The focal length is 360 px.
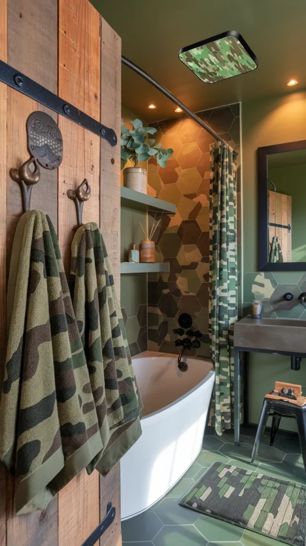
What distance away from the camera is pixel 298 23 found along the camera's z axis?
6.88 ft

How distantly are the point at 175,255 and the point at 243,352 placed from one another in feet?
3.52

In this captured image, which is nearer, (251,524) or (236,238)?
(251,524)

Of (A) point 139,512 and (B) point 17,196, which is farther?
(A) point 139,512

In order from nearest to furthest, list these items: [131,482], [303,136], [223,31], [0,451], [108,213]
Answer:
[0,451]
[108,213]
[131,482]
[223,31]
[303,136]

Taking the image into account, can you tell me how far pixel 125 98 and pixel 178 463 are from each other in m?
2.78

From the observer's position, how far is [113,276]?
1170 mm

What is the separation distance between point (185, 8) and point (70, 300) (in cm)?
195

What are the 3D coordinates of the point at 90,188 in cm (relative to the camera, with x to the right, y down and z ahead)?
(-18, -24, 103)

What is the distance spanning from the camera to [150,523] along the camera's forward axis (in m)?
1.89

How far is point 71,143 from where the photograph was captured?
955mm

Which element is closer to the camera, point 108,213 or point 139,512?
point 108,213

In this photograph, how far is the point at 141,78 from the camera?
8.68 feet

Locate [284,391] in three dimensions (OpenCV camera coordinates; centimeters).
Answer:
(92, 82, 249)

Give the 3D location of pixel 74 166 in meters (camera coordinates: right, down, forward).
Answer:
(-0.21, -0.29, 0.97)

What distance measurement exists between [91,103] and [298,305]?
2421mm

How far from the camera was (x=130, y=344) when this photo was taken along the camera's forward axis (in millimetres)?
3201

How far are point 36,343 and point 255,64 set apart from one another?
1.86 m

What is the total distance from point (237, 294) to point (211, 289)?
0.35 metres

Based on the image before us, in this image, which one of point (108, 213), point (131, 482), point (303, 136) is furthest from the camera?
point (303, 136)

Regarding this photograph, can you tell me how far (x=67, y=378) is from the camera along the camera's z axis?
78 centimetres

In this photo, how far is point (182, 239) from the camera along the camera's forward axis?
334 centimetres

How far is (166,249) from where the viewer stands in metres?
3.43
